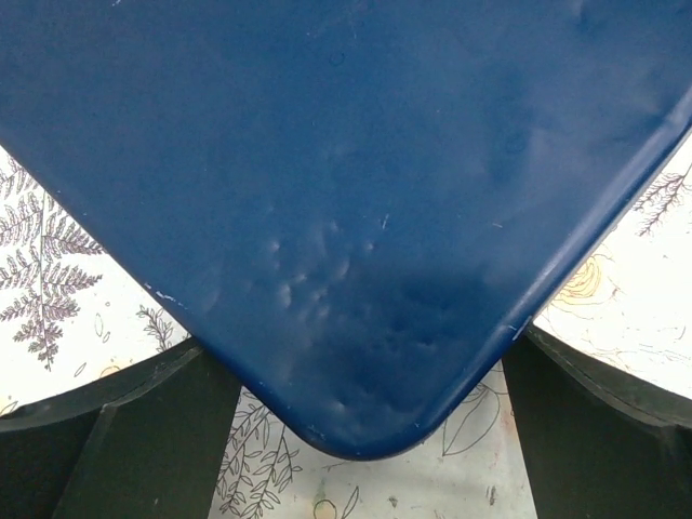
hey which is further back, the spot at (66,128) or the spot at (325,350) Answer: The spot at (66,128) is the farther one.
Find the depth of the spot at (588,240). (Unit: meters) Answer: Maybe 0.092 meters.
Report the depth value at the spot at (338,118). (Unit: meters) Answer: 0.105 meters from the camera.
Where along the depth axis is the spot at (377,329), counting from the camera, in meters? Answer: Approximately 0.097 meters.
